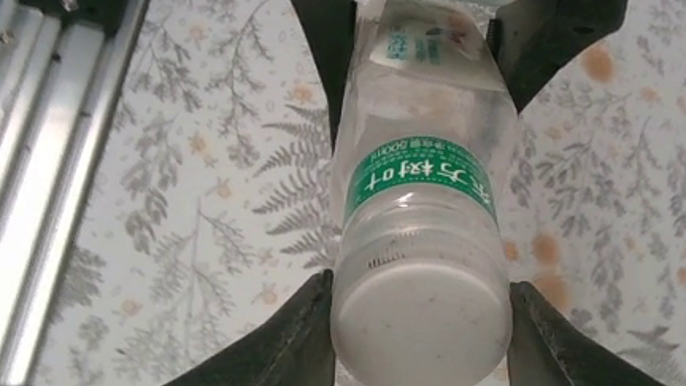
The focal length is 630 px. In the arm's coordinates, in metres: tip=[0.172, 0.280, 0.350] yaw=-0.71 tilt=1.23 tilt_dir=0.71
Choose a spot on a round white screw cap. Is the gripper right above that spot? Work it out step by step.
Round white screw cap: at (423, 324)
Going straight down, the gripper lands at: (426, 293)
Gap right in the picture ~ -0.006 m
Gap up in the picture ~ -0.010 m
Picture right, in the arm's axes = (cos(yaw), sin(yaw)) = (cos(-0.71), sin(-0.71)) = (0.758, -0.652)
Picture up, in the arm's axes = (-sin(yaw), cos(yaw)) = (0.652, 0.758)
Move = gap right * picture right + gap up * picture up = -0.006 * (0.758, -0.652) + (-0.010) * (0.652, 0.758) = (-0.011, -0.004) m
Target = tip + move = (0.172, 0.280) + (-0.011, -0.004) = (0.161, 0.276) m
Distance to move = sqrt((-0.011)**2 + (-0.004)**2) = 0.012 m
Lined up (within 0.02 m)? 0.012 < 0.02, so yes
